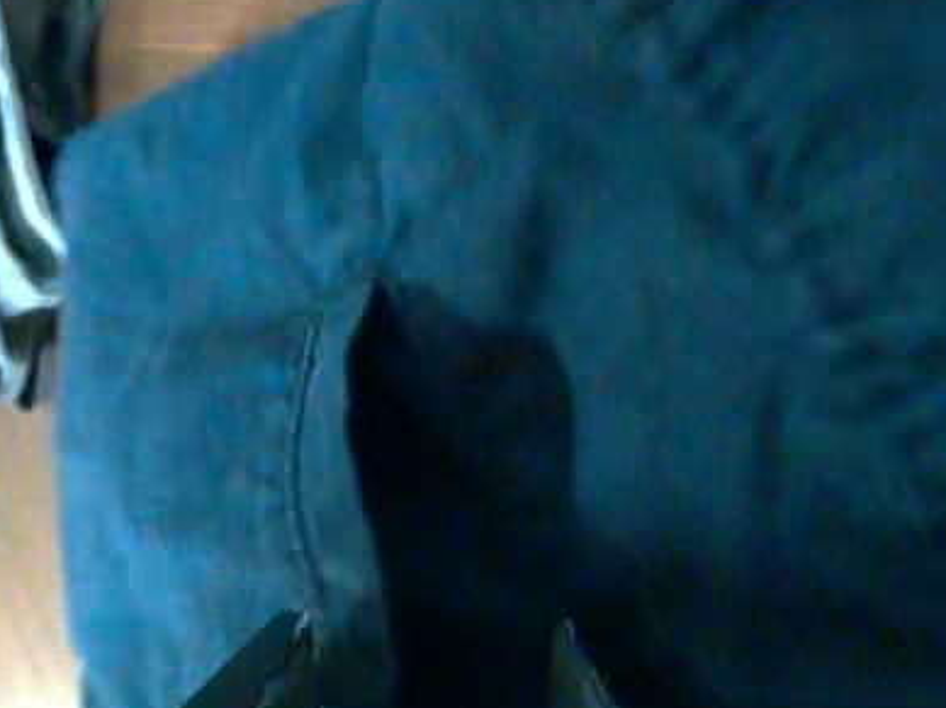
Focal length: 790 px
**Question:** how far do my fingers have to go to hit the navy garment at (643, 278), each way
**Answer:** That's 1.0 inches right, 1.6 inches up and 0.8 inches forward.

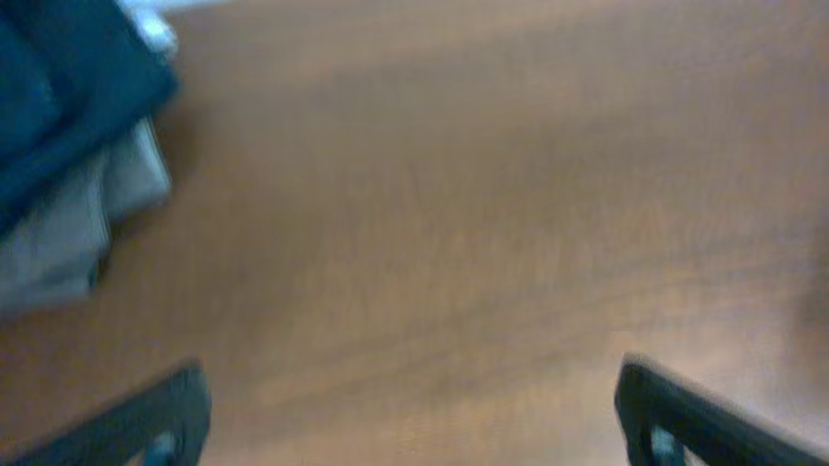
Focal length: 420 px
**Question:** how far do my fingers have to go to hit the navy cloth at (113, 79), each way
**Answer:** That's 8.2 inches left, 1.6 inches up and 9.2 inches forward.

